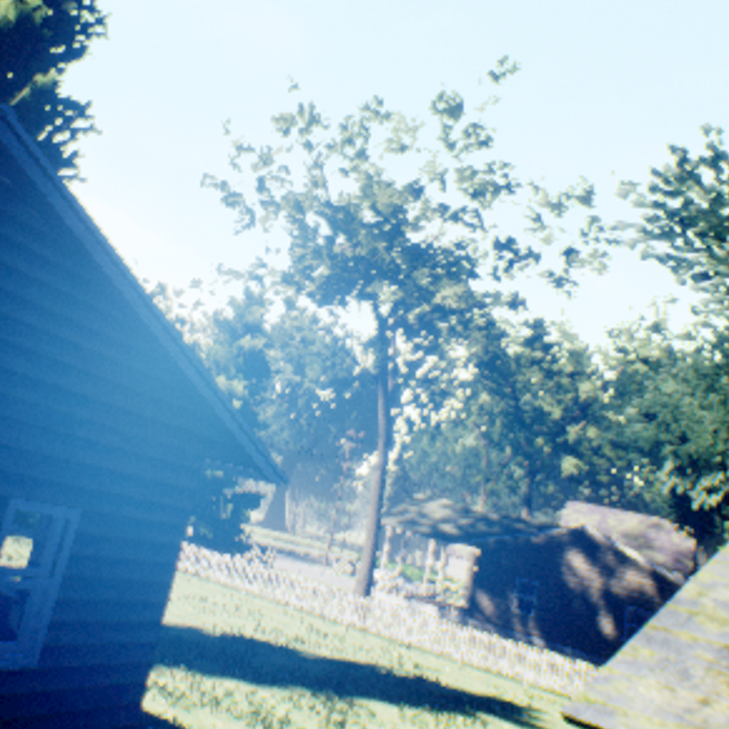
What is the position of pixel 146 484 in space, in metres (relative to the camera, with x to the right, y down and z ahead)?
(-2.67, 1.42, 9.65)

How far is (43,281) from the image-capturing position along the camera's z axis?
25.3ft

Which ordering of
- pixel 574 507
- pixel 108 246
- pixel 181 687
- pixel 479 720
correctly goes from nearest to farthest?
1. pixel 108 246
2. pixel 181 687
3. pixel 479 720
4. pixel 574 507

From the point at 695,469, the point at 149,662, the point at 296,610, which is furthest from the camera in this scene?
the point at 695,469

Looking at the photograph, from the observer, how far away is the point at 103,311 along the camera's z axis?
8550 mm

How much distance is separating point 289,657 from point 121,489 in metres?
17.2

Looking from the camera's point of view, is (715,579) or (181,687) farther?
(181,687)

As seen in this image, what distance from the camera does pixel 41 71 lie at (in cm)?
2040

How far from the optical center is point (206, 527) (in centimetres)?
4481

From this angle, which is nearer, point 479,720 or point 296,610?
point 479,720

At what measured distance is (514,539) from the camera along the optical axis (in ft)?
142

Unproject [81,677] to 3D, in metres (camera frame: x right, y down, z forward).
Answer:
(-3.19, 3.43, 9.05)

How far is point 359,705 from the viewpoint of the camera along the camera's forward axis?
68.5ft

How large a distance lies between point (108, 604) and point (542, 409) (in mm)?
58787

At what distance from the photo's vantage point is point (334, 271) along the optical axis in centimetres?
3704

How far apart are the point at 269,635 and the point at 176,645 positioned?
21.4 feet

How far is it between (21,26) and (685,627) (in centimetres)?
2105

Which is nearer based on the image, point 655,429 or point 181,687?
point 181,687

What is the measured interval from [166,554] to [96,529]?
4.76 feet

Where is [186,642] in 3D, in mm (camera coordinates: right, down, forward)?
(-5029, 7517, 22677)

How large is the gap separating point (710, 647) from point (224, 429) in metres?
7.09

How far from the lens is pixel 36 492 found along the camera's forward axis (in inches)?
316

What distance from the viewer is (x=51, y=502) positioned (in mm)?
8243
